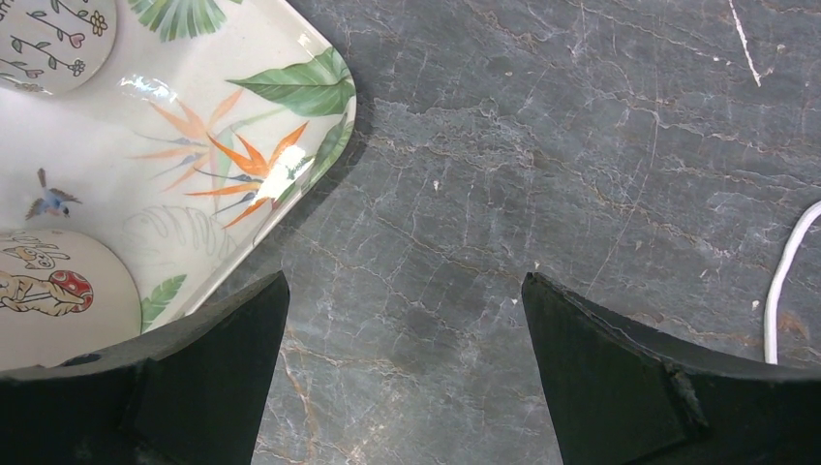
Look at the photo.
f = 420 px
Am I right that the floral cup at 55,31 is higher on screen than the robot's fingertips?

yes

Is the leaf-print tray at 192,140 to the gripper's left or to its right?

left

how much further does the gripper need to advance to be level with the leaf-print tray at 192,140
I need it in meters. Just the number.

0.111

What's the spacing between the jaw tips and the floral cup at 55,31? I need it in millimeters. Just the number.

211

